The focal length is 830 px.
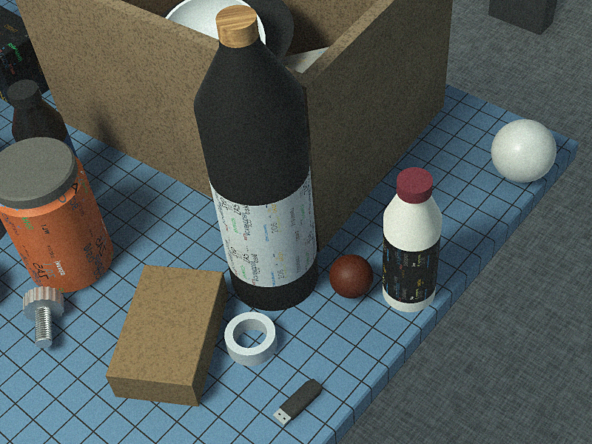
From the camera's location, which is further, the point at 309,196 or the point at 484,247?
the point at 484,247

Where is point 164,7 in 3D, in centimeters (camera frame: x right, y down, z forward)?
(-16.8, -27.4, 105.8)

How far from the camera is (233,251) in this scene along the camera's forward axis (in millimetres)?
755

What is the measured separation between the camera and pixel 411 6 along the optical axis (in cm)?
78.6

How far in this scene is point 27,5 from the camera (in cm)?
86.9

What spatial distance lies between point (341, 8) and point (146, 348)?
456 millimetres

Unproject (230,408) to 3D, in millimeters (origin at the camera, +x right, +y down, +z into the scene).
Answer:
(-59, 167, 741)

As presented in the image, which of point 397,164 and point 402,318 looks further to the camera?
point 397,164

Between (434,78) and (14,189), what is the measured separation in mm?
460

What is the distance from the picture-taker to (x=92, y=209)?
0.796m

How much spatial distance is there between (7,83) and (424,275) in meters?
0.564

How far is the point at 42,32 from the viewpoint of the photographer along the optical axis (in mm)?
888

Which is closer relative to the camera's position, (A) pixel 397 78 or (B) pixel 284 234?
(B) pixel 284 234

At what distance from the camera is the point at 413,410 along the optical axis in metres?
1.735

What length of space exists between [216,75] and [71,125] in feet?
1.422

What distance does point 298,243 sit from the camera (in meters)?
0.745

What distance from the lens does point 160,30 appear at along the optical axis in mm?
752
